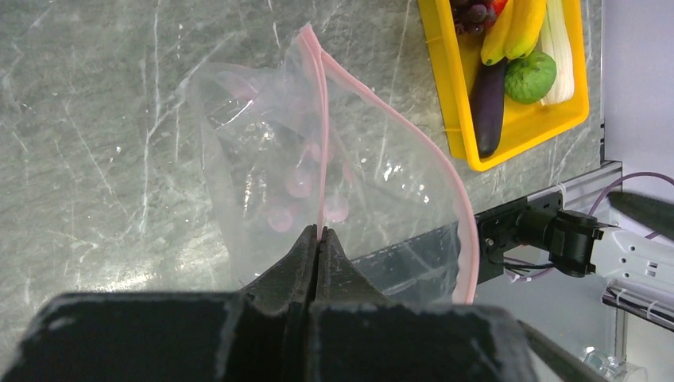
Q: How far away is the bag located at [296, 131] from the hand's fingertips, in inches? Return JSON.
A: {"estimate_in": 11.4}
